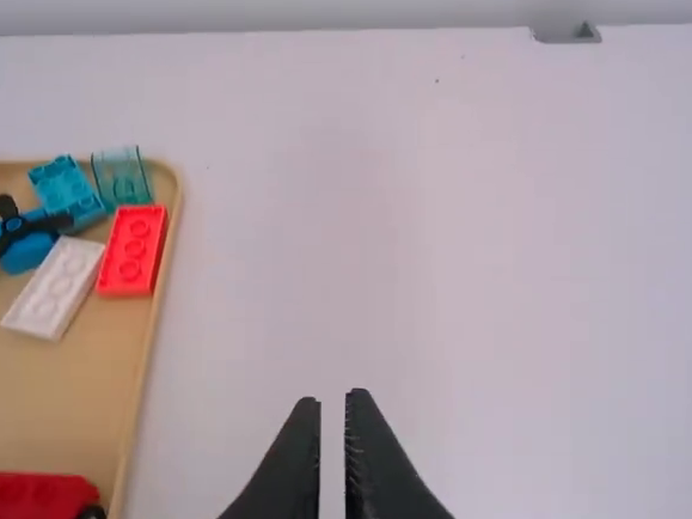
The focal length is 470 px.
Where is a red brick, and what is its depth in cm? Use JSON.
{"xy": [132, 250], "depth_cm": 29.3}
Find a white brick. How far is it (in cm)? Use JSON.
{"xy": [55, 288], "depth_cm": 27.5}
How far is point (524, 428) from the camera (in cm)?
24.4
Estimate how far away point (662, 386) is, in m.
0.257
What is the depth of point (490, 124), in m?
0.384
